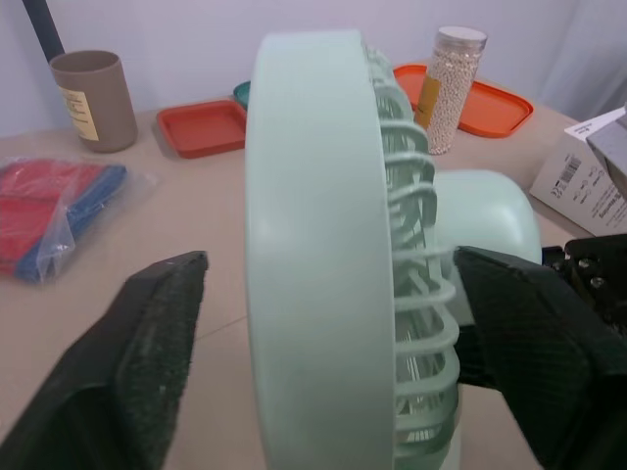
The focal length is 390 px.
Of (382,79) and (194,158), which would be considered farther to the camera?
(194,158)

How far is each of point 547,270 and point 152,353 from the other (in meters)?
0.074

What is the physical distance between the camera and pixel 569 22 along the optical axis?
3.469ft

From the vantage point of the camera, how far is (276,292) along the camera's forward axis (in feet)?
0.221

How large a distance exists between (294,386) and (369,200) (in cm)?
3.6

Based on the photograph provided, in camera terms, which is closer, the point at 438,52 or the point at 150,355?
the point at 150,355

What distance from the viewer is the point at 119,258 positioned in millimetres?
346

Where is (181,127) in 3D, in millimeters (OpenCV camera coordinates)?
(-180, -141, 515)

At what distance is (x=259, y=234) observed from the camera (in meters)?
0.071

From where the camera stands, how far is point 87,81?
1.312 feet

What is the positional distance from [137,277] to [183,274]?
0.010 metres

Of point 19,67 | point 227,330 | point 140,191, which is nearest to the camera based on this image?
point 227,330

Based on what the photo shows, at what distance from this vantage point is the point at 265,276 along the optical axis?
0.225 ft

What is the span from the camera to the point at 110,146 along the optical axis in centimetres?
45.3

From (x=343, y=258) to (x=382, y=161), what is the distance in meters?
0.020

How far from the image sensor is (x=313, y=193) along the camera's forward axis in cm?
7.1

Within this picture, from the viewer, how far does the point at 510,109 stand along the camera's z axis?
2.075ft

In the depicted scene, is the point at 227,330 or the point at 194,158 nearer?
the point at 227,330

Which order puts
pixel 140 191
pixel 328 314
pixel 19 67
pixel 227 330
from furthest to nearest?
pixel 19 67, pixel 140 191, pixel 227 330, pixel 328 314

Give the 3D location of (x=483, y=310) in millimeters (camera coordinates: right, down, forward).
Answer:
(38, 17, 86)

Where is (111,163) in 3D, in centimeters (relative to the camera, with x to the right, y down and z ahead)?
(-23.9, -8.2, 44.7)

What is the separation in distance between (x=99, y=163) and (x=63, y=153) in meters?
0.048

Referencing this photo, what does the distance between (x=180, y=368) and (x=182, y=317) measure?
10 mm
